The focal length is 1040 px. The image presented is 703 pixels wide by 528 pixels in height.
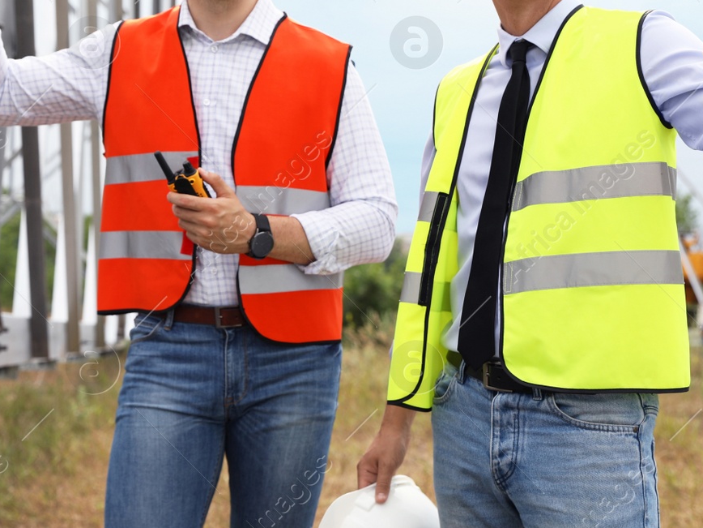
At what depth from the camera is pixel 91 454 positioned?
702 cm

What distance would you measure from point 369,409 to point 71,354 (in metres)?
2.71

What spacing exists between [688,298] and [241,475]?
559 inches

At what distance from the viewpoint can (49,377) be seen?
9542 mm

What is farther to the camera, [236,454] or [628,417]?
[236,454]

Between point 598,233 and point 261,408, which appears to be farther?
point 261,408

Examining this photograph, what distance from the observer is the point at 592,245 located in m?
2.25

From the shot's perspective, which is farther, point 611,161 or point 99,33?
point 99,33

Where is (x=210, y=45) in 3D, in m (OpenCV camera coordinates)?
(-0.40, -0.62, 2.90)

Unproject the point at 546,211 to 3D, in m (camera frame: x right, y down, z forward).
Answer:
(0.42, -0.12, 2.30)

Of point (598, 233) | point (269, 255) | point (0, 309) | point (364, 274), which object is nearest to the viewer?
point (598, 233)

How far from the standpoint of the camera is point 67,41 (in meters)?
5.37

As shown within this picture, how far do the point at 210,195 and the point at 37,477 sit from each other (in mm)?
4443

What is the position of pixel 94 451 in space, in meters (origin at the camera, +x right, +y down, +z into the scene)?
(-1.76, 1.28, 7.06)

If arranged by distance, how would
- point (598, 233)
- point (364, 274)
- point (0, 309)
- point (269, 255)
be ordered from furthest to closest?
point (364, 274) → point (0, 309) → point (269, 255) → point (598, 233)

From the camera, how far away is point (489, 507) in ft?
8.05

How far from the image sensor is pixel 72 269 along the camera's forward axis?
6056mm

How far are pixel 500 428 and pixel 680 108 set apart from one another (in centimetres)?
78

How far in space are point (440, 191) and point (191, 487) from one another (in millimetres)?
1001

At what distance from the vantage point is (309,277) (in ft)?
9.32

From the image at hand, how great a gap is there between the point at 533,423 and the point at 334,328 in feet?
2.51

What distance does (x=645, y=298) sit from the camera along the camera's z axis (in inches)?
87.9

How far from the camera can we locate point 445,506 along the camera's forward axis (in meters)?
2.52
